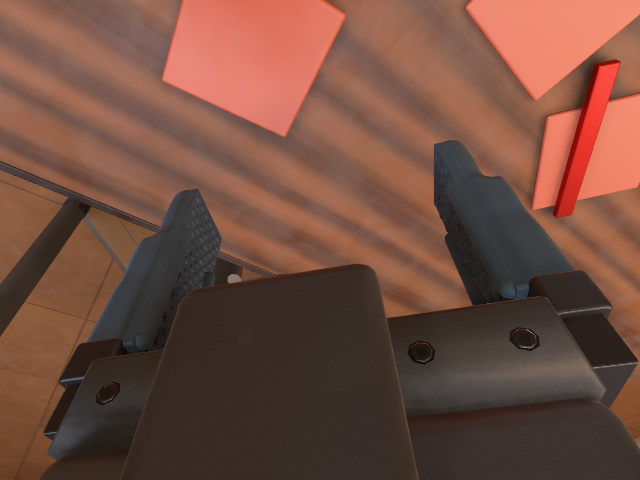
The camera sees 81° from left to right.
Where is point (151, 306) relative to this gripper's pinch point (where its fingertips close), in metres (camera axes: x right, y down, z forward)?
(-0.047, 0.038, -0.052)

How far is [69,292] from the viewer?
155.5 centimetres

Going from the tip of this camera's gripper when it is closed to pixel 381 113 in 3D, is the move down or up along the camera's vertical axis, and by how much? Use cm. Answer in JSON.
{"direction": "up", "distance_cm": 9.4}

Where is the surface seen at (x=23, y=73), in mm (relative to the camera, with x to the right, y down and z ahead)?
(-233, -131, 295)

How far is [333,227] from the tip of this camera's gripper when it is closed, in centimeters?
25.8

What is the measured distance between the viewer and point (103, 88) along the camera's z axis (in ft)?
1.002

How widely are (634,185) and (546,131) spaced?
136 mm

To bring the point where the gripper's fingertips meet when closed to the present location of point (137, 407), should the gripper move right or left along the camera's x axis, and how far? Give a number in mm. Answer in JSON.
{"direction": "left", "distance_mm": 34}

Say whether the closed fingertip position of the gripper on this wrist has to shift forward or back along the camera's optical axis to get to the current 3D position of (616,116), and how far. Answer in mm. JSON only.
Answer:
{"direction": "forward", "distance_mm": 185}

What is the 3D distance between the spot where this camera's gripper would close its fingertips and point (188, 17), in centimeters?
20.6

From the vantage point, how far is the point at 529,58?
0.305 m

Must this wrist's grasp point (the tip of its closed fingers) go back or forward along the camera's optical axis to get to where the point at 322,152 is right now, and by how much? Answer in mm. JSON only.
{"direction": "forward", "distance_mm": 197}

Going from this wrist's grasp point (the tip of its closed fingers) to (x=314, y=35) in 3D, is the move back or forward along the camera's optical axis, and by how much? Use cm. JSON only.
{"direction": "forward", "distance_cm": 12.7}

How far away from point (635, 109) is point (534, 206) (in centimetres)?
11.8

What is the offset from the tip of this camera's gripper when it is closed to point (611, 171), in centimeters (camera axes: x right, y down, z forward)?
(29.7, -5.1, 22.4)

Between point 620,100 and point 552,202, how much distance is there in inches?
4.34

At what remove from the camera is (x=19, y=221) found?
4.307ft

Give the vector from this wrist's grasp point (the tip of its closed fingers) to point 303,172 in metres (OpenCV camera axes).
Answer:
(-0.016, -0.047, 0.210)

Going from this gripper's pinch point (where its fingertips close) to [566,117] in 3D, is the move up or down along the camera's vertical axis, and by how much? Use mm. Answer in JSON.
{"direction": "up", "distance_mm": 92}

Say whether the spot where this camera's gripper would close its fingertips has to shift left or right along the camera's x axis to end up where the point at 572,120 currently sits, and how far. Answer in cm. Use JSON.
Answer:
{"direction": "right", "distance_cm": 23.1}
